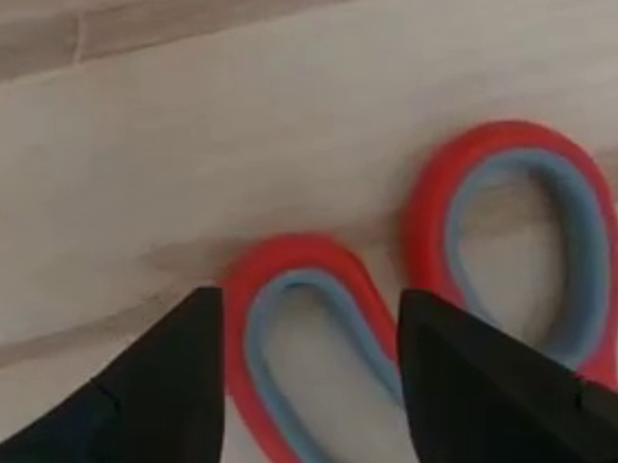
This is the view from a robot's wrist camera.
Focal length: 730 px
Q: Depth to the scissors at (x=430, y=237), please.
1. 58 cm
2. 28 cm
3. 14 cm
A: 3.
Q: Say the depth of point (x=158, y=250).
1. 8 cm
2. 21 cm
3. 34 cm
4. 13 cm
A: 4.
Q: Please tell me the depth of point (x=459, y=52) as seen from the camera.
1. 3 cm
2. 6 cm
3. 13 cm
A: 3.
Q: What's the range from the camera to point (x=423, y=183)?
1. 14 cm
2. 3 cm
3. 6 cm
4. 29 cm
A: 1.
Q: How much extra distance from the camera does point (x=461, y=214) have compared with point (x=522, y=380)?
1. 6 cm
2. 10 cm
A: 1.
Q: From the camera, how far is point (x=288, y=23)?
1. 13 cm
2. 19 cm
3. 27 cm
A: 1.
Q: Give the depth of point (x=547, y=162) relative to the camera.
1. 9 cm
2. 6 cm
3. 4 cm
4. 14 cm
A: 4.
